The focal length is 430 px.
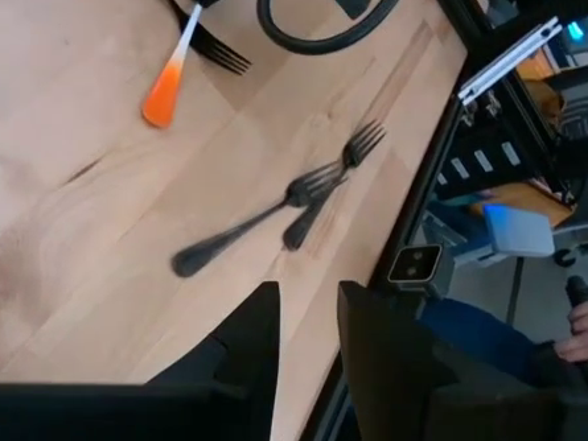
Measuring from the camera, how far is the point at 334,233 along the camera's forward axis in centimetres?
37.7

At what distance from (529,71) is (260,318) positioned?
4.511 feet

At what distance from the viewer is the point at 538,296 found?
8.307 feet

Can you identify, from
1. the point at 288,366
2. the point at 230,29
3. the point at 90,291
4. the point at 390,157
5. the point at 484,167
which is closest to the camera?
the point at 90,291

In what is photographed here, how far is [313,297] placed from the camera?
0.344m

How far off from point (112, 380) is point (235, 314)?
187mm

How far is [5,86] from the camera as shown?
22.5 centimetres

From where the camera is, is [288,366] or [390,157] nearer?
[288,366]

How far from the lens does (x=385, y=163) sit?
450 millimetres

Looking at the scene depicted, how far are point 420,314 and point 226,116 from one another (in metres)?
0.226

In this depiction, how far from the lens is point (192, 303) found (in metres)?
0.272

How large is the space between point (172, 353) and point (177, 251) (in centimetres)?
6.3

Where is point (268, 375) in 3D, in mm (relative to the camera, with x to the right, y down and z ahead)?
(-4, 26, 72)

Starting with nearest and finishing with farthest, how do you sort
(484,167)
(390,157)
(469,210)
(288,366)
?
(288,366), (390,157), (484,167), (469,210)

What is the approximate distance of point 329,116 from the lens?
405 mm

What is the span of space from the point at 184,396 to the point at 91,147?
25.0 centimetres

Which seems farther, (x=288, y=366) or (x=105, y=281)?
(x=288, y=366)

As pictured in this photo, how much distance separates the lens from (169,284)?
264mm

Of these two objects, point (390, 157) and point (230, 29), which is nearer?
point (230, 29)

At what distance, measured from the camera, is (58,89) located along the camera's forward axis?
243mm

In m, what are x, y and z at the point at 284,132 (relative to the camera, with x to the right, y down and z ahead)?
(-0.008, -0.074, 0.361)

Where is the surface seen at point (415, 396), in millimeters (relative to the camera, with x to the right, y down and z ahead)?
(17, 25, 63)

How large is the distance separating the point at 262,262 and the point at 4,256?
0.542 ft
